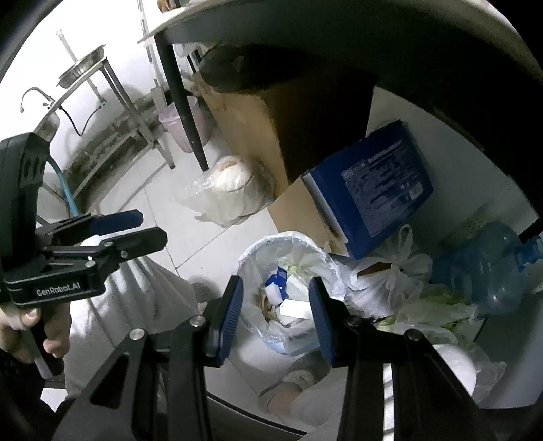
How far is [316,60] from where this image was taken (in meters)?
0.365

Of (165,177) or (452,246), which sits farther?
(165,177)

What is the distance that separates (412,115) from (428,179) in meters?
0.151

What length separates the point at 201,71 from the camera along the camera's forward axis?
387 millimetres

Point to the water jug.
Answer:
(481,267)

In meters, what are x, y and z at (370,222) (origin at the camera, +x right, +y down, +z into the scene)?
(0.170, -0.007, 0.342)

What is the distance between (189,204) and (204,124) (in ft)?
2.082

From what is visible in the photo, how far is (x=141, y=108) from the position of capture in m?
1.106

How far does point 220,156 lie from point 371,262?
0.897m

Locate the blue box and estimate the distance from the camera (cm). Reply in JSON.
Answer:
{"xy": [373, 189], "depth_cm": 33.9}

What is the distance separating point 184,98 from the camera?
0.518m

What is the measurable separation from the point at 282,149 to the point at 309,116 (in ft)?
0.379

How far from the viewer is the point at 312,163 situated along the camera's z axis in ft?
2.142

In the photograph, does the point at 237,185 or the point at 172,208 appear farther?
the point at 172,208

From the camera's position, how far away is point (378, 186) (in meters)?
0.341

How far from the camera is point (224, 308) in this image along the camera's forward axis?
8.6 cm

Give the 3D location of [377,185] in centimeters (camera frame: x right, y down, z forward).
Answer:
(18.6, -7.5, 34.0)

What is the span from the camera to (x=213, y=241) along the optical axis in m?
0.801

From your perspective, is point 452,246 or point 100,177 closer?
point 452,246
